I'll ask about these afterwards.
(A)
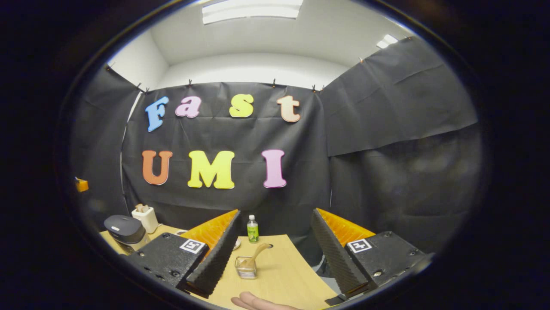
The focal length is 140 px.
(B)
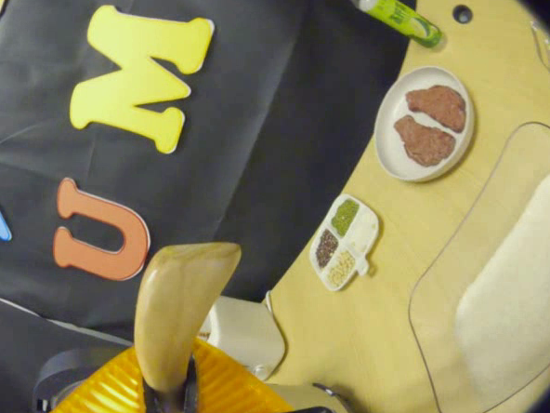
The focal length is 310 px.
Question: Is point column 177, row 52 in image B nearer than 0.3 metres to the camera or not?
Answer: no

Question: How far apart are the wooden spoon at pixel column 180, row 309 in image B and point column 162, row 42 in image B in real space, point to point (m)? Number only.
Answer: 0.617

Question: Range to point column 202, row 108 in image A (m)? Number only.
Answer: 0.916

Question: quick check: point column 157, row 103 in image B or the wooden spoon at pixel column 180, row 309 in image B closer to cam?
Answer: wooden spoon at pixel column 180, row 309 in image B

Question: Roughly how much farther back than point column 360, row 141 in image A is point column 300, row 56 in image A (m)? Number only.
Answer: 0.936

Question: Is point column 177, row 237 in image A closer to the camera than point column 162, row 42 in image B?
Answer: yes

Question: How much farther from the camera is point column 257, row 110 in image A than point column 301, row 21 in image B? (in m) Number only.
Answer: 0.506

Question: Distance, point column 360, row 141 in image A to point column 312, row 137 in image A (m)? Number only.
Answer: 0.395

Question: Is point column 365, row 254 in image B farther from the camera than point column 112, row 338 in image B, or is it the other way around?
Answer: point column 112, row 338 in image B

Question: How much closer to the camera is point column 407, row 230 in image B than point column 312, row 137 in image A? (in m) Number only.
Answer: 0.595

